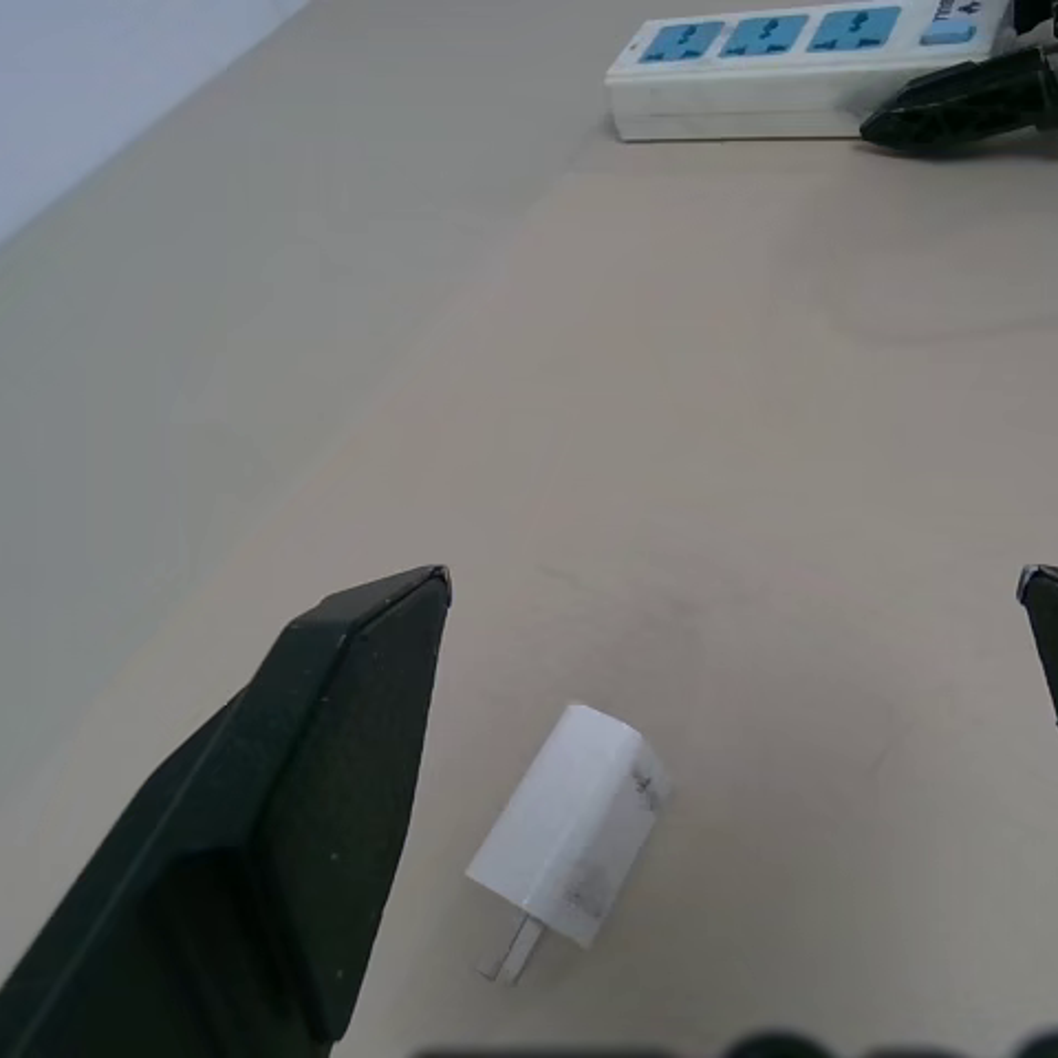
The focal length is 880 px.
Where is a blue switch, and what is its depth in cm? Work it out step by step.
Pixel: (761, 34)
Edges: (731, 39), (799, 33)
Apparent span = √((799 − 731)² + (39 − 33)²) = 68 px
Real span ≈ 3.0 cm
Distance from the camera = focal length × real span ÷ apparent span = 880 × 3.0 ÷ 68 = 38.8 cm
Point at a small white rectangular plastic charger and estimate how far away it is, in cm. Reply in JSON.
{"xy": [565, 843], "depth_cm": 17.8}
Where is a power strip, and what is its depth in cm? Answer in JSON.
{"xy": [794, 71], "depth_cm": 36.0}
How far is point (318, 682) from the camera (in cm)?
6.9
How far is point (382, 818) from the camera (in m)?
0.080
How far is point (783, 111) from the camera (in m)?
0.371
